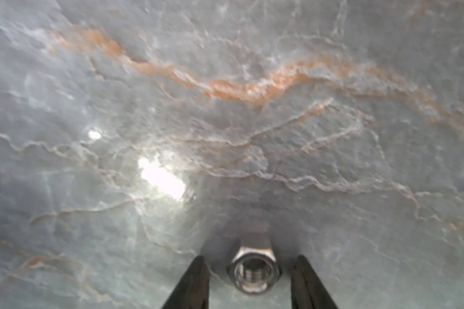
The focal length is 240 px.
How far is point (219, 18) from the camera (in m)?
0.075
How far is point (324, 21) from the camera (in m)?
0.075
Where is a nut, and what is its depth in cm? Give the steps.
Position in the image: (254, 270)
Edges: (242, 236), (261, 293)
Size in pixels = √((261 - 242)² + (293 - 236)²) = 60 px
True size ≈ 2.2 cm
Distance from the camera = focal length × true size / size in pixels = 240 × 2.2 / 60 = 8.8 cm
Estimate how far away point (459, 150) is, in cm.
8.5
